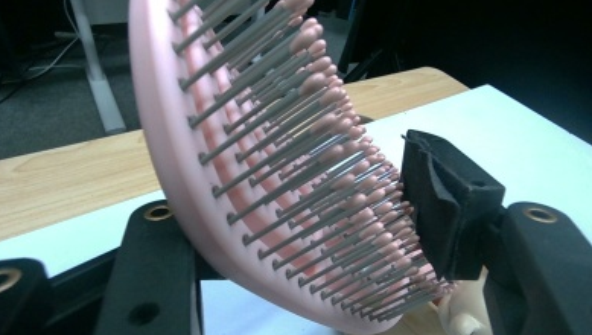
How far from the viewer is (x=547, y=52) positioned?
861mm

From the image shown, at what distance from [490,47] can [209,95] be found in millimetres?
1195

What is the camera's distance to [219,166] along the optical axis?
0.07 m

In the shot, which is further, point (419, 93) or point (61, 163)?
point (419, 93)

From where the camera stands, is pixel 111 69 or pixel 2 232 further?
pixel 111 69

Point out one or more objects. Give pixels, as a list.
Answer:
- pink hairbrush [288,162]

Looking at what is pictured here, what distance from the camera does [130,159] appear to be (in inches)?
11.52

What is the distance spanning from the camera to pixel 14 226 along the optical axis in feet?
0.72

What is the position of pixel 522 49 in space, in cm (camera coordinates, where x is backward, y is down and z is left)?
(-92.3, -33.8, -64.9)

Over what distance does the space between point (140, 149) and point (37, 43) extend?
1676 millimetres

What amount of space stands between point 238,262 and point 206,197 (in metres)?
0.02

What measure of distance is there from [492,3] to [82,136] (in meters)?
1.45

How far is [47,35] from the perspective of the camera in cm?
152.7

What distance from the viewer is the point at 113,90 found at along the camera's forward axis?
1.44 metres

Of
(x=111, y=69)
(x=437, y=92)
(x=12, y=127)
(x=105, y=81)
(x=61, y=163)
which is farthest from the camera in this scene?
(x=111, y=69)

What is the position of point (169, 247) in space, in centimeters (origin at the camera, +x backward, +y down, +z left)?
(-6.5, 1.6, 2.5)

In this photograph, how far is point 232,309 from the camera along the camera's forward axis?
0.644 ft

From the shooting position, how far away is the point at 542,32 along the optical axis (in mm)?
865
